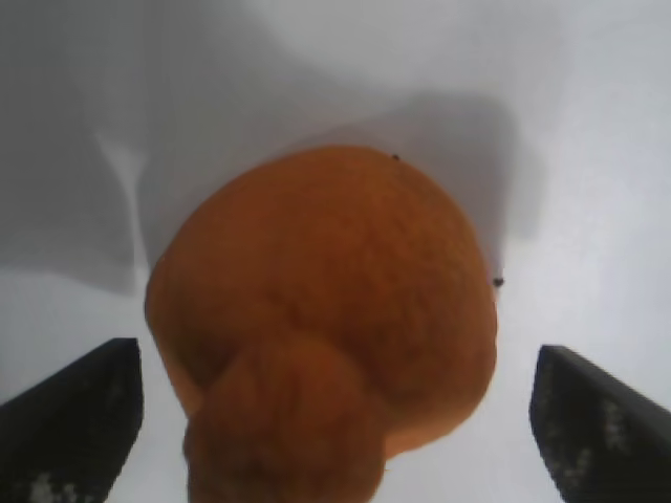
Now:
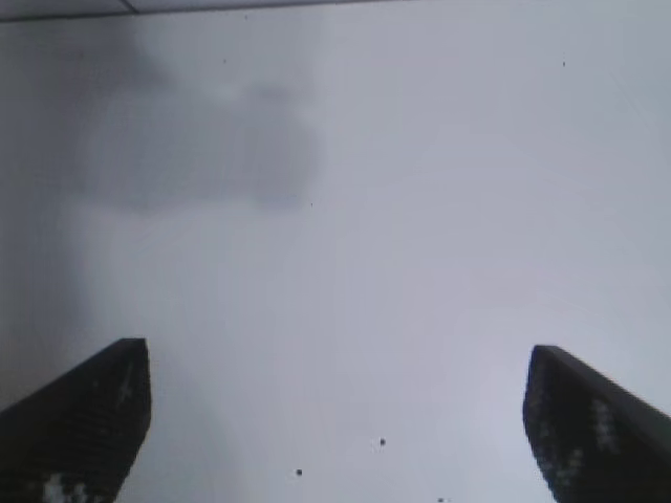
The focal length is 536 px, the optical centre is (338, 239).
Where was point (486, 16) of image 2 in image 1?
out of view
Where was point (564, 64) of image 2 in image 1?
out of view
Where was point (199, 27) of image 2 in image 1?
out of view
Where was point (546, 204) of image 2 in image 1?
out of view
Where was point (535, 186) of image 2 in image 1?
out of view
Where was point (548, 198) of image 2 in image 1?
out of view
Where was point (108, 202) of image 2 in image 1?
out of view
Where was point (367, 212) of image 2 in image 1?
out of view
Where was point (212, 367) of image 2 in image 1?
out of view
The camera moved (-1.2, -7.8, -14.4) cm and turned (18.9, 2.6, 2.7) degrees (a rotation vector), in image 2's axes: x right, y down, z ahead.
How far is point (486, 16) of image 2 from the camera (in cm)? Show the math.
Same point in image 1: out of view, so can't triangulate
Estimated depth ≈ 28.6 cm
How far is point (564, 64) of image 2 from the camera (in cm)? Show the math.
Same point in image 1: out of view, so can't triangulate
Estimated depth ≈ 28.6 cm
